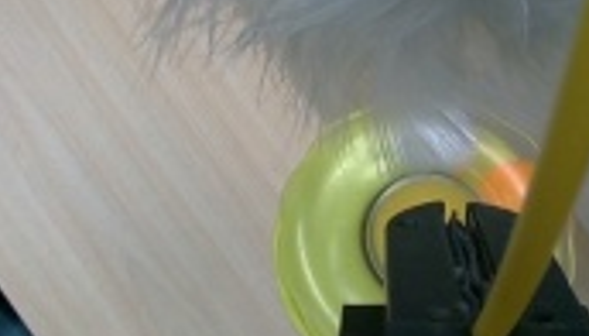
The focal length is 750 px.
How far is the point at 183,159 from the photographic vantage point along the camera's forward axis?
411 millimetres

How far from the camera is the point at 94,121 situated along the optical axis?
0.418 meters

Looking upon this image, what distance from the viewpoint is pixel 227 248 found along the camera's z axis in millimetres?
403

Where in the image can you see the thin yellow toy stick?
(587, 66)

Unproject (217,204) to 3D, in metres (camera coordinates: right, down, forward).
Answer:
(-0.040, 0.020, 0.406)

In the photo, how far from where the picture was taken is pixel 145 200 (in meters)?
0.411

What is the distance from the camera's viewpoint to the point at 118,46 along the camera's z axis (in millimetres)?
421

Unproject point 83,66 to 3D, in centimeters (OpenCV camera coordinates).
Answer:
(-11.1, -5.3, 42.2)

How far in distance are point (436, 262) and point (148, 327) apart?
327 mm

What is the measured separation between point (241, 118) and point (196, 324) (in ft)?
0.368

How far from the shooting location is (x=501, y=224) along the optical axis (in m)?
0.122

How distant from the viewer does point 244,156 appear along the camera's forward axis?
1.337 feet

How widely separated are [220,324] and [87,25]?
0.176 metres

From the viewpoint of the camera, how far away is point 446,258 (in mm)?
102
